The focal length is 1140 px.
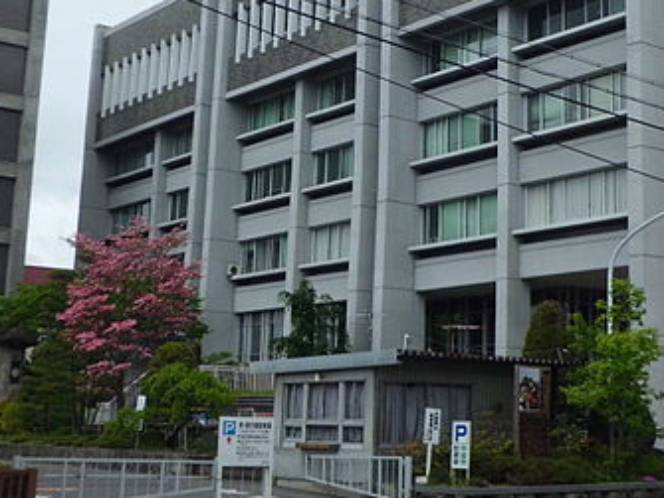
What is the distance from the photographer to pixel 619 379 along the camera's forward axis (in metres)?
27.8

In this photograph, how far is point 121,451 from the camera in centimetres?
3713

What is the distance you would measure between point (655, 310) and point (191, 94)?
108ft

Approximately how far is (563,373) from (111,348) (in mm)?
24239

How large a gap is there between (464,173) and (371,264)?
19.3 feet

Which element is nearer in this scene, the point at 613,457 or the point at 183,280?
the point at 613,457

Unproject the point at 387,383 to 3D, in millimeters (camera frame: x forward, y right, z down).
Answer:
(29132, 1431, 3376)

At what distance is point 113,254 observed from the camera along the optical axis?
170 ft

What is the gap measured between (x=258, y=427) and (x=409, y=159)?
2566 cm

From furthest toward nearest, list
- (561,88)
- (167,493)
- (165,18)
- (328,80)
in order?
1. (165,18)
2. (328,80)
3. (561,88)
4. (167,493)

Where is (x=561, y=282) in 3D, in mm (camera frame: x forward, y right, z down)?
(43122, 8772, 1299)

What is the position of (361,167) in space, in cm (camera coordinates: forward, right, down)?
(4846, 128, -346)

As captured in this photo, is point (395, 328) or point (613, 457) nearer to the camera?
point (613, 457)

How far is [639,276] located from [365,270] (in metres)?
14.2

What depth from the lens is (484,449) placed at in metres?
26.6

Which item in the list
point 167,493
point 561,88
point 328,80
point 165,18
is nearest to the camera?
point 167,493

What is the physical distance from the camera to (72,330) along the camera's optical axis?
164ft

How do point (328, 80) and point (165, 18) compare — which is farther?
point (165, 18)

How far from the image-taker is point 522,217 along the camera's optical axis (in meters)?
42.5

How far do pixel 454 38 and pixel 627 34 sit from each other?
9903 millimetres

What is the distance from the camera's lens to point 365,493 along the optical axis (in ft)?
86.6

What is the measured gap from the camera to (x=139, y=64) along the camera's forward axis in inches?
2684

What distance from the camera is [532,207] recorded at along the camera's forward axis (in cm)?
4236
